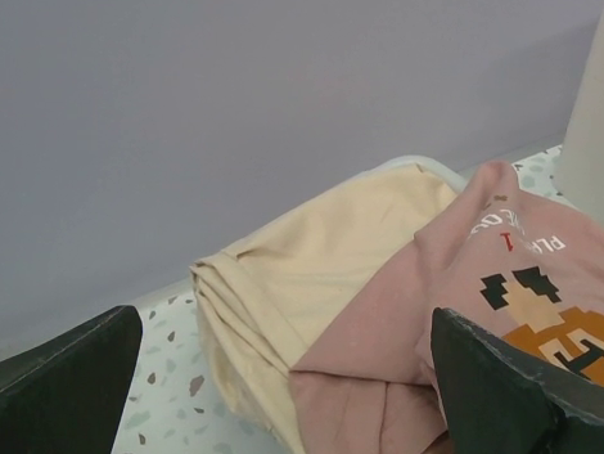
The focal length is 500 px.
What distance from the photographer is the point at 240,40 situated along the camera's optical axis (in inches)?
16.63

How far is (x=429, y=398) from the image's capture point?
28.8cm

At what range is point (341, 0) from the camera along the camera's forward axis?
42.6cm

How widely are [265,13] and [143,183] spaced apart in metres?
0.197

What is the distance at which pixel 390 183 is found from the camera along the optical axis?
0.462m

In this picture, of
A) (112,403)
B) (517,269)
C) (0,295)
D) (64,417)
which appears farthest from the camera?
(0,295)

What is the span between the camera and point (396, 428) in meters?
0.282

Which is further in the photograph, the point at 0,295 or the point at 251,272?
the point at 0,295

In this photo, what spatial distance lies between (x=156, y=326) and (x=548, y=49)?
1.701 ft

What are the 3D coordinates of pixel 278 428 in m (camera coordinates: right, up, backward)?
(-0.015, -0.125, -0.307)

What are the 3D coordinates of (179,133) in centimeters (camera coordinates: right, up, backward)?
(-11.3, 8.6, -46.5)

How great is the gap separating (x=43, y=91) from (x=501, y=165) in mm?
381

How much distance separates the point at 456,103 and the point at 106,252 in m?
0.412

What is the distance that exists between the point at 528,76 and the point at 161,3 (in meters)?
0.399

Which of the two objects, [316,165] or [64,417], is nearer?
[64,417]

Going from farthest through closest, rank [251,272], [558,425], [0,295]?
[0,295] > [251,272] > [558,425]

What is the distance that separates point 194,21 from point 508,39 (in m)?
0.318

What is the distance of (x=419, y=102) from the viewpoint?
1.743 ft

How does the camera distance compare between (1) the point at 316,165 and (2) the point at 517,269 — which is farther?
(1) the point at 316,165

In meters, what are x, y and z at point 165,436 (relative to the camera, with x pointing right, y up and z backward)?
(-0.126, -0.193, -0.457)

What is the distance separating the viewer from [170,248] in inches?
22.01

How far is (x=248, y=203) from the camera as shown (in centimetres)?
55.2

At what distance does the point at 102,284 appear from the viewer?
1.842ft
